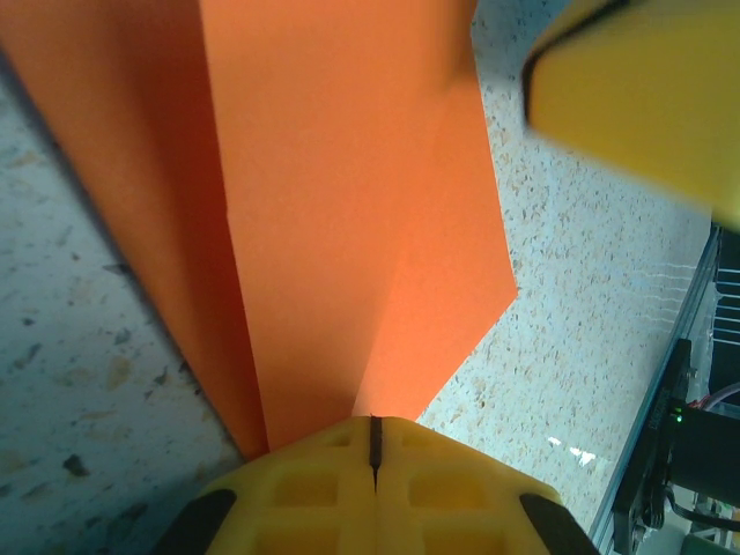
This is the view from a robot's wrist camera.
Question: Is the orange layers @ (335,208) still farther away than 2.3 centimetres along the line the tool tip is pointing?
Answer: No

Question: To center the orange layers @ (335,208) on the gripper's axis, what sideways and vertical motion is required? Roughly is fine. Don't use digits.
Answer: One centimetre to the left and five centimetres up

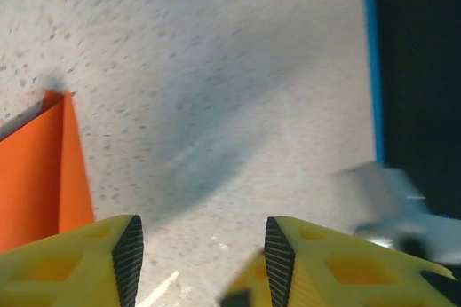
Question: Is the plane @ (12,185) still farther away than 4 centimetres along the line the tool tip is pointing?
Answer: Yes

